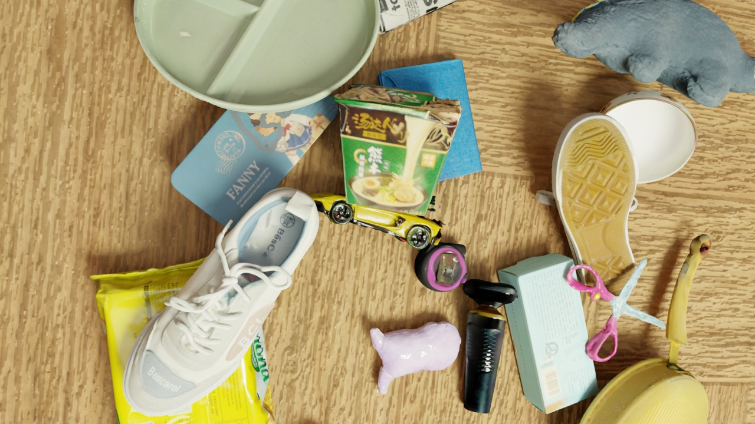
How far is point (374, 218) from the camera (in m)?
0.556
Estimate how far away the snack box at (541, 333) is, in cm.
64.3
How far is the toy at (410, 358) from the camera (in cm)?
61.6
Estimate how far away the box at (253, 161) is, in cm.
55.0
